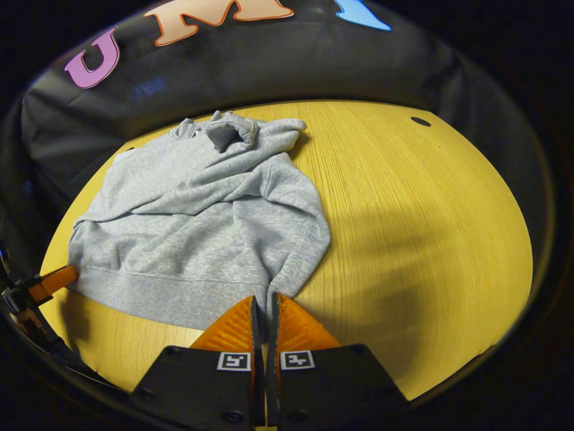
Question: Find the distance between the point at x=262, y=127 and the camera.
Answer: roughly 23.1 cm

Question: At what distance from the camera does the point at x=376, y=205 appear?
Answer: roughly 19.5 cm

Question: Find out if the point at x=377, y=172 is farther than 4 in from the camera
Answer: yes

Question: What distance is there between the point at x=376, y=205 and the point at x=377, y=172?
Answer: roughly 6.6 cm

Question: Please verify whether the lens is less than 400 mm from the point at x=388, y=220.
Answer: yes

